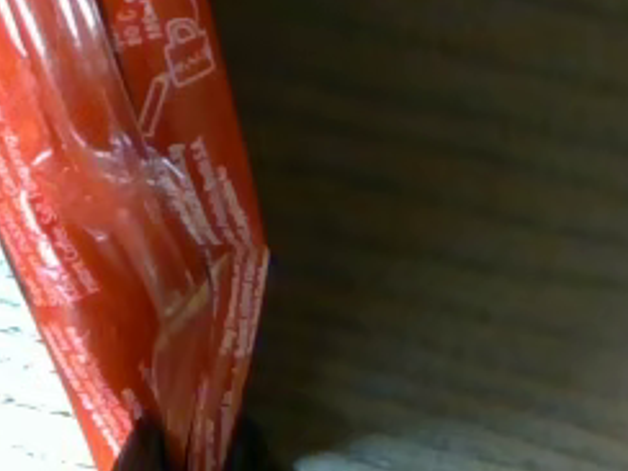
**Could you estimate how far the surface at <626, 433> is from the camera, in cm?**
about 10.0 cm

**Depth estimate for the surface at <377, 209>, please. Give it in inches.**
about 3.6 in

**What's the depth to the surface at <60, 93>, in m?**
about 0.078 m

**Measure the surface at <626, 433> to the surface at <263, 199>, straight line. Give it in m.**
about 0.048 m

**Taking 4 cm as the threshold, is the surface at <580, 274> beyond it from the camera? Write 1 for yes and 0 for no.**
1

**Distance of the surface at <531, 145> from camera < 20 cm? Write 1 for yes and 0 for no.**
1

